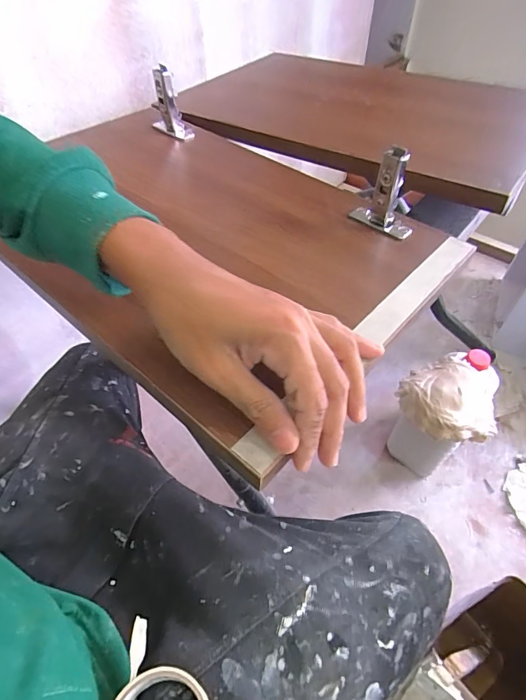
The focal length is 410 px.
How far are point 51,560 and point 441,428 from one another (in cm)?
57.3

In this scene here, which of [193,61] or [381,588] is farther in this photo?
[193,61]

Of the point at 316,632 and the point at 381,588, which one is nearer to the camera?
the point at 316,632

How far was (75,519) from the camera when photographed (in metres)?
0.475

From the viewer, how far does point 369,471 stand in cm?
85.4

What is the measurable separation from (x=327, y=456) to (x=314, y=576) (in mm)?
229

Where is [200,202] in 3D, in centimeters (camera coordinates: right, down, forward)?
(-6.4, -15.2, 41.8)

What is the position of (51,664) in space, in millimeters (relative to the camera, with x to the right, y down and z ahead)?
(-159, 237, 306)

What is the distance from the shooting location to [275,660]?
369mm

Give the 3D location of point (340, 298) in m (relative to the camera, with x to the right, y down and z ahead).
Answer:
(0.064, -0.042, 0.333)

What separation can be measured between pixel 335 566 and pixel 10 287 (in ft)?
2.217

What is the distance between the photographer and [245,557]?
1.400 feet

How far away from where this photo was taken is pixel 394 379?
959 millimetres

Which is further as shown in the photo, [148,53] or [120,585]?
[148,53]

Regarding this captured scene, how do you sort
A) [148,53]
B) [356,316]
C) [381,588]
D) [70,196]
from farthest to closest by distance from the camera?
1. [148,53]
2. [381,588]
3. [356,316]
4. [70,196]

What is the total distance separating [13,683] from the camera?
0.277 m

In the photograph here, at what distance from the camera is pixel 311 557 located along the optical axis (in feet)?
1.454

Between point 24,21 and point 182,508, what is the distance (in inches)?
25.20

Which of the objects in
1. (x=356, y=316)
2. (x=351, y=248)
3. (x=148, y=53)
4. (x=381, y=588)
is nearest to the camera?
(x=356, y=316)

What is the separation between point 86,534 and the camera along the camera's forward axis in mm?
472

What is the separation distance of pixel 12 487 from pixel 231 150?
0.471 metres

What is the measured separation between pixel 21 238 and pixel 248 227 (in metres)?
0.194

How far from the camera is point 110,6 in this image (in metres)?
0.584
